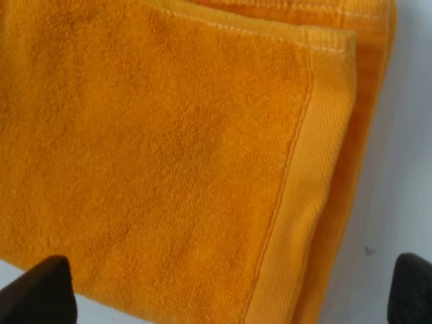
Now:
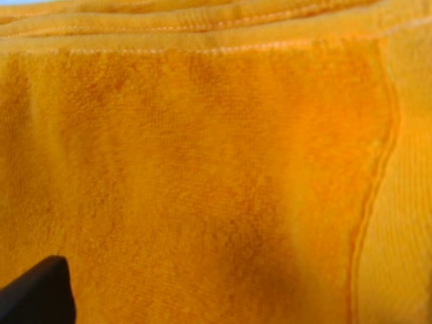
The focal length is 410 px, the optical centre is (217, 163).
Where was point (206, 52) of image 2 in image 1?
[162, 11]
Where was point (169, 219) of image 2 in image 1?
[115, 130]
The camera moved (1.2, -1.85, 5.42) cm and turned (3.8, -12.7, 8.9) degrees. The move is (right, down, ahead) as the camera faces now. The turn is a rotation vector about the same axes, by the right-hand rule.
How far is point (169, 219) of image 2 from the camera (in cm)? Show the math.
Same point in image 1: (115, 130)
Lens distortion: small
With the camera's turn undone = (115, 130) rotated by (-3.8, 12.7, -8.9) degrees = (206, 167)
Shift in y = 167 - 219 = -52 px
Pixels from centre = 167 - 163 = 4 px
Depth = (focal length * move down - pixels from centre * move ahead) / shift = (410 * (-1.85) - 4 * 5.42) / (-52) = (-758.5 - 21.68) / (-52) = -780.18 / (-52) = 15.0 cm
